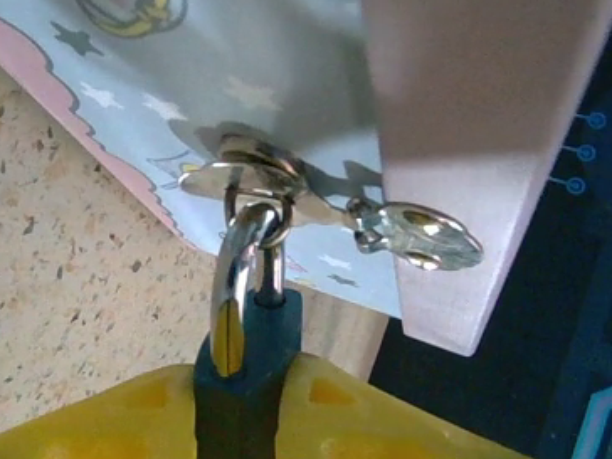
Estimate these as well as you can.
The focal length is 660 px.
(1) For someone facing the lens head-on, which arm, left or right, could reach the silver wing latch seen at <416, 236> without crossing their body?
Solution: left
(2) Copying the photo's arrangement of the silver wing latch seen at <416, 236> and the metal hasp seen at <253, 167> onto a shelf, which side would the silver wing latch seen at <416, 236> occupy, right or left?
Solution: right
